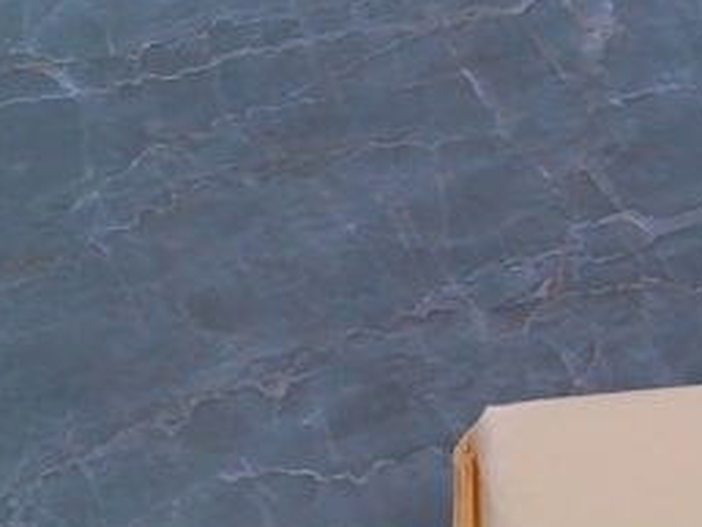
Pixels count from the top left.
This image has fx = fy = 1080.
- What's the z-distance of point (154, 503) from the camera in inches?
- 8.9 in
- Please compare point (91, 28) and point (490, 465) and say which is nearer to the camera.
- point (490, 465)
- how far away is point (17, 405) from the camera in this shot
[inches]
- 9.3 in
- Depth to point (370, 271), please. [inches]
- 10.1 in
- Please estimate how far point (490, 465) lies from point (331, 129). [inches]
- 8.2 in
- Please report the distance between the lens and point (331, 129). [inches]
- 10.8 in
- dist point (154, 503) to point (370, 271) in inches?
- 2.9 in
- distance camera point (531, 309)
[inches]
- 9.9 in
